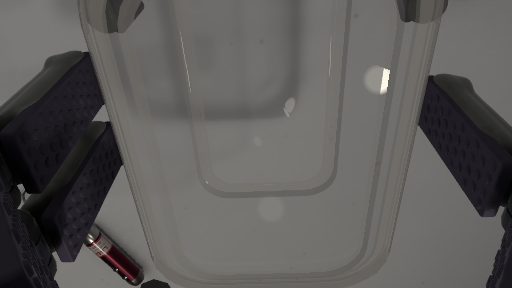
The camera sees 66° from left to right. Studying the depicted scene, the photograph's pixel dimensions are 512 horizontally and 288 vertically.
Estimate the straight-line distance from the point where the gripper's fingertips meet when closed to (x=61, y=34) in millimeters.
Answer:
144

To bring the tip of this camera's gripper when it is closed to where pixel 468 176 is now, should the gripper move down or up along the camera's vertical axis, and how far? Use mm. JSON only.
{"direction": "down", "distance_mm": 19}

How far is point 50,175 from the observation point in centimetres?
10.1

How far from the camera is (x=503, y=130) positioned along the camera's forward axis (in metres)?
0.101

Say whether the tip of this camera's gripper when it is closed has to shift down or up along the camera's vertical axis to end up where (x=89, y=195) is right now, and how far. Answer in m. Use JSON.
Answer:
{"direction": "down", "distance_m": 0.026}

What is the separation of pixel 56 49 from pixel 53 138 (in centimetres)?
14.0

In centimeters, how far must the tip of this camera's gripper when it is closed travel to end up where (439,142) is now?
5.6

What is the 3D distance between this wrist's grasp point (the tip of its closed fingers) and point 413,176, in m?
0.178

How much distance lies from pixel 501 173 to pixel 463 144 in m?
0.016

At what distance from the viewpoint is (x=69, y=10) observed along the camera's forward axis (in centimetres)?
20.7

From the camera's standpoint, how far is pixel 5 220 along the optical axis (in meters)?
0.065

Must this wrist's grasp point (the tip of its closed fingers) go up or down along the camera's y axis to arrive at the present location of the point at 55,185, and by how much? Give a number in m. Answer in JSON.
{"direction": "down", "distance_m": 0.022}

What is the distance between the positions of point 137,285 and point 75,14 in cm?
21.6

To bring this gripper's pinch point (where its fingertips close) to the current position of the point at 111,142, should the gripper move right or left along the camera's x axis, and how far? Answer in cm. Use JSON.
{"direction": "left", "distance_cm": 5.3}

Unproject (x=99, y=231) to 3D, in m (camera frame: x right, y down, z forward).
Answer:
(-0.118, 0.066, 0.299)

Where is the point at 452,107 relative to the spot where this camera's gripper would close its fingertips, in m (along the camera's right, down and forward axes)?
(0.054, 0.000, -0.018)

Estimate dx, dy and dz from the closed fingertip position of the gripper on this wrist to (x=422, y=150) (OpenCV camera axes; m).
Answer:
(0.106, 0.014, 0.127)

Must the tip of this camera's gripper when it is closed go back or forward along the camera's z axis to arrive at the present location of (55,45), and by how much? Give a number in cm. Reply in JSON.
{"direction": "forward", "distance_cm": 8.6}

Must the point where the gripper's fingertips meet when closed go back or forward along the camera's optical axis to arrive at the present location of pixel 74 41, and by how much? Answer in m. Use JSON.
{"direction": "forward", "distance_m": 0.085}

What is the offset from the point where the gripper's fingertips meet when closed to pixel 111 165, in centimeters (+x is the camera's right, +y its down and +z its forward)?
(-5.3, 1.8, 0.5)
